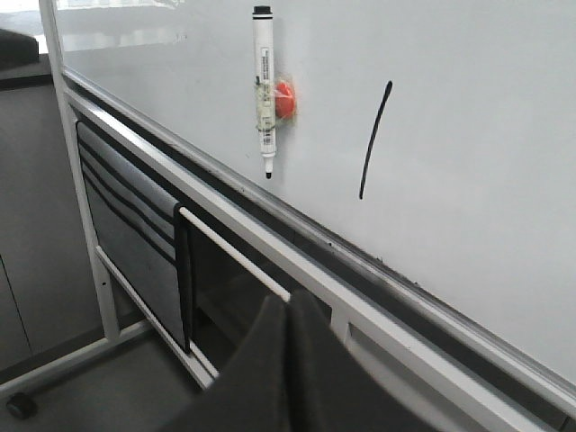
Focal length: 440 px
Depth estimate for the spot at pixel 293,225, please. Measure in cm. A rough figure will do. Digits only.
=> 41
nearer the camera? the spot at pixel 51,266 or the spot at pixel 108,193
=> spot at pixel 108,193
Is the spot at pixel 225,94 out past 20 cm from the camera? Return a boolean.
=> true
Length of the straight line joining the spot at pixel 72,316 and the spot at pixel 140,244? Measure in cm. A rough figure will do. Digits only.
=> 54
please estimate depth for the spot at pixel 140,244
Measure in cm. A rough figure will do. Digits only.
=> 76
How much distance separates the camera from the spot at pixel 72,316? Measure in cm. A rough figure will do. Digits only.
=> 115
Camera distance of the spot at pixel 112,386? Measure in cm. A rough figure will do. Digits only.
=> 122
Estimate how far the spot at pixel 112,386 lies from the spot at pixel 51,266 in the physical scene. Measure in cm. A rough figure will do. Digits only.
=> 40
